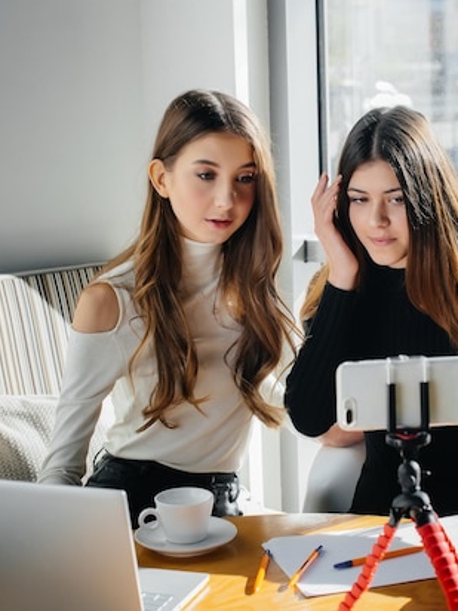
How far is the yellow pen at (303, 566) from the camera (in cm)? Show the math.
Opposite edges: (321, 545), (289, 587)
Actual size across the view ≈ 7.8 cm
Size in the image = √((321 - 289)² + (587 - 545)²) = 53 px
Focal length ≈ 1050 px
Depth = focal length × actual size / size in the image = 1050 × 7.8 / 53 = 154.5 cm
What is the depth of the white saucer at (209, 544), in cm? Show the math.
Opposite edges: (136, 543), (237, 534)
Actual size across the view ≈ 16.0 cm
Size in the image = √((237 - 136)² + (543 - 534)²) = 101 px
Depth = focal length × actual size / size in the image = 1050 × 16.0 / 101 = 166.3 cm
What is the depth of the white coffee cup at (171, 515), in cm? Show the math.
Opposite edges: (138, 515), (211, 515)
Actual size across the view ≈ 11.3 cm
Size in the image = 211 - 138 = 73 px
Depth = focal length × actual size / size in the image = 1050 × 11.3 / 73 = 162.5 cm
